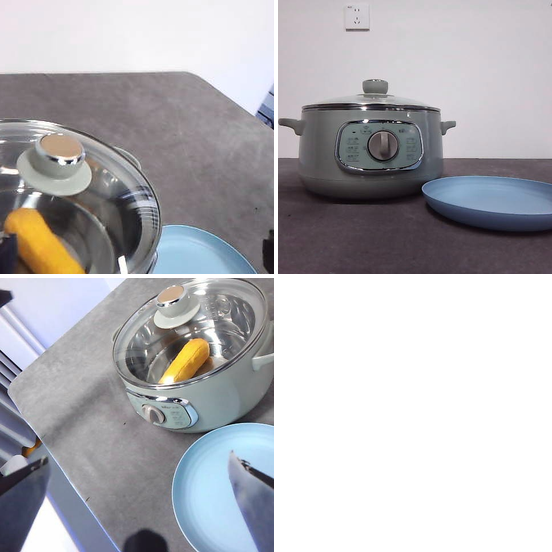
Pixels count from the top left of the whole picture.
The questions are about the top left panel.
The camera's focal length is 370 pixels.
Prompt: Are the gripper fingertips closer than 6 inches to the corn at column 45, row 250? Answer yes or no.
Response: No.

